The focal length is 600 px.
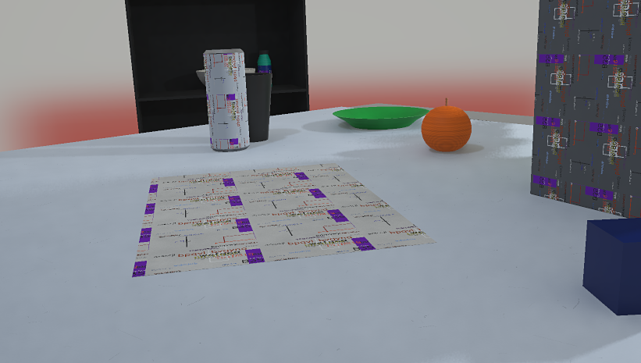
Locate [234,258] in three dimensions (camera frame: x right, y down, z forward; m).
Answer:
(-0.059, 0.053, 0.414)

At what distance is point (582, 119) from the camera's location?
0.493 m

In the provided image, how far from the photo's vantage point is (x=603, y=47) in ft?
1.532

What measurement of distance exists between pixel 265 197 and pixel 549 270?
0.919 feet

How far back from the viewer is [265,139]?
889mm

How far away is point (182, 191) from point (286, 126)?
17.12 inches

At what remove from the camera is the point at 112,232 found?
48.3cm

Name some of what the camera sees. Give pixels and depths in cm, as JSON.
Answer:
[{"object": "plate", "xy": [381, 114], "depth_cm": 105.3}, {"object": "can", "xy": [226, 100], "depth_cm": 79.0}]

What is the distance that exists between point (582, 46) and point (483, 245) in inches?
7.47

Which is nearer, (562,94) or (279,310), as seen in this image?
(279,310)

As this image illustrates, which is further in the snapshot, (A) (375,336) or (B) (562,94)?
(B) (562,94)

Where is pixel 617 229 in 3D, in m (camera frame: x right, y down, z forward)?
(0.160, 0.026, 0.325)

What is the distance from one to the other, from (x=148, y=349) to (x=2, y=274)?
0.166 metres

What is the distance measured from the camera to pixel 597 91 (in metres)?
0.477

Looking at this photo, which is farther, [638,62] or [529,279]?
[638,62]

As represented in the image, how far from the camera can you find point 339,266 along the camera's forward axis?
1.294ft

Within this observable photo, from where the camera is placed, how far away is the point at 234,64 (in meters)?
0.784

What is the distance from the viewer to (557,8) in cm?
49.7
